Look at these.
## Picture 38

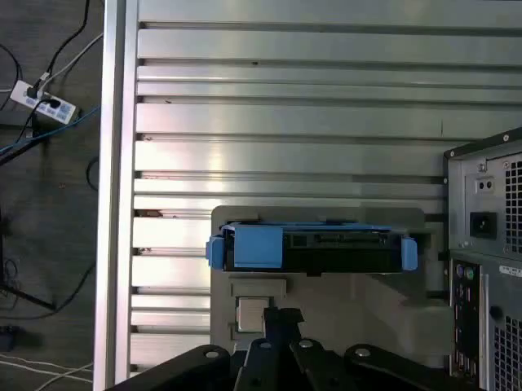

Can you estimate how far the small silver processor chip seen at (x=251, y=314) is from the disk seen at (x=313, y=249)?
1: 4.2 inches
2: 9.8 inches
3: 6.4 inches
3: 6.4 inches
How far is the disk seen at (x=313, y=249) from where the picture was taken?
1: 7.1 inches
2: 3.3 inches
1: 7.1 inches
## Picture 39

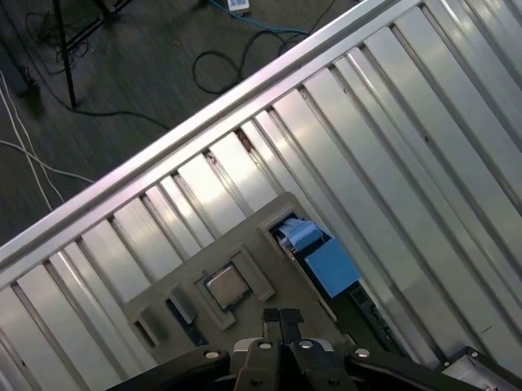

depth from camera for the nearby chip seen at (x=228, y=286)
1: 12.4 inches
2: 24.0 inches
1: 12.4 inches
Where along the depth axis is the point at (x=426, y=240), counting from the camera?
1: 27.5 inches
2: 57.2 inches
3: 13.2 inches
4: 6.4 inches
3: 13.2 inches
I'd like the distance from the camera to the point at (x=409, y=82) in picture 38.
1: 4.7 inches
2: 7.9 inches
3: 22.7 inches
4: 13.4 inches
4: 13.4 inches
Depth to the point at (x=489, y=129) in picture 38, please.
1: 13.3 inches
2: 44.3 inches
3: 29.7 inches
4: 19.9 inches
1: 13.3 inches
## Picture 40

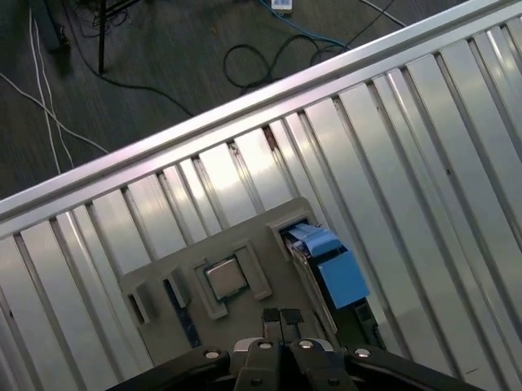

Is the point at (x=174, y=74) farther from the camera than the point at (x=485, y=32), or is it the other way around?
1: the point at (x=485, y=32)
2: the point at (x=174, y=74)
2: the point at (x=174, y=74)
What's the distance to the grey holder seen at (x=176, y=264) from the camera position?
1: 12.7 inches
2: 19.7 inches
1: 12.7 inches
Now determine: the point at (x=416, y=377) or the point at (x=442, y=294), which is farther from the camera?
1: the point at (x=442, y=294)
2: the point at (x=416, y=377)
1: the point at (x=442, y=294)
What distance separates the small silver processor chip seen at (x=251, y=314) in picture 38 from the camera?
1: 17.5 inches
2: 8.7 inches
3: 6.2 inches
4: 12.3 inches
4: 12.3 inches
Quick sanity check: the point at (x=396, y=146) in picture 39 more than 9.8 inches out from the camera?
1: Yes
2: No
1: Yes
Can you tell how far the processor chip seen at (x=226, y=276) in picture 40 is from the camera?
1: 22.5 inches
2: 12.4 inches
2: 12.4 inches
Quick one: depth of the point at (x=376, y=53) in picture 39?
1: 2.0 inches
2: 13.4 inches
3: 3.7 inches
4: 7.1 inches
2: 13.4 inches
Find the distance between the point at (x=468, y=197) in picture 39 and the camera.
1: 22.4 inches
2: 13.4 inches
2: 13.4 inches
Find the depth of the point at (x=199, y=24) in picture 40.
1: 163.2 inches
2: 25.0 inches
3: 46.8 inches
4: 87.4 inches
3: 46.8 inches
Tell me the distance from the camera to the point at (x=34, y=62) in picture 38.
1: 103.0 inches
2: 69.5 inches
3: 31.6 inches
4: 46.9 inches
4: 46.9 inches
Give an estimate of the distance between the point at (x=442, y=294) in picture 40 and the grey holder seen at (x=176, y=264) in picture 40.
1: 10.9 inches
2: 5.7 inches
1: 10.9 inches
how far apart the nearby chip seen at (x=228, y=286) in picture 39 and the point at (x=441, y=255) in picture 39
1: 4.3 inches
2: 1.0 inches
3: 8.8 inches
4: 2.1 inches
3: 8.8 inches
